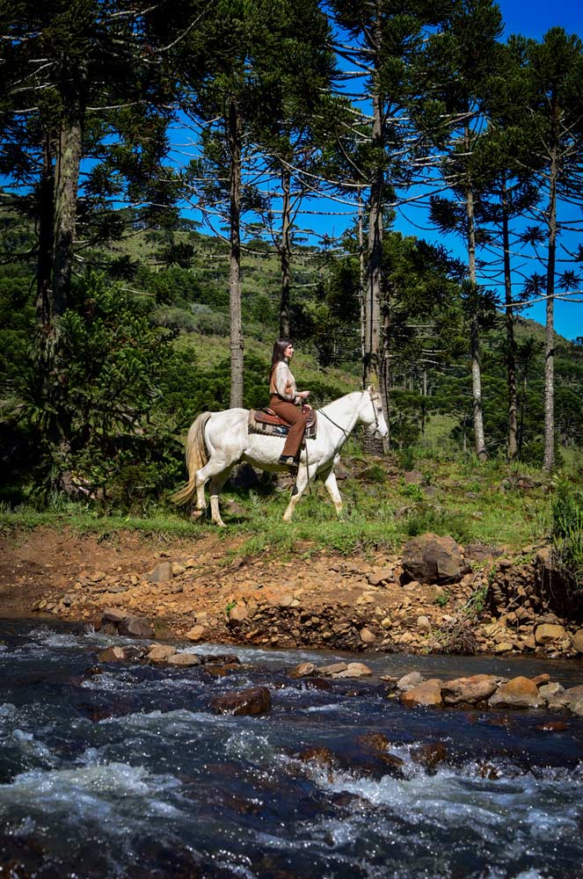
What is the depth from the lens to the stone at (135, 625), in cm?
830.5
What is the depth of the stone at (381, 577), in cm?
895.3
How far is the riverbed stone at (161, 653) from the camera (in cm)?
709.4
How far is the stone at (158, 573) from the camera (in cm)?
976.6
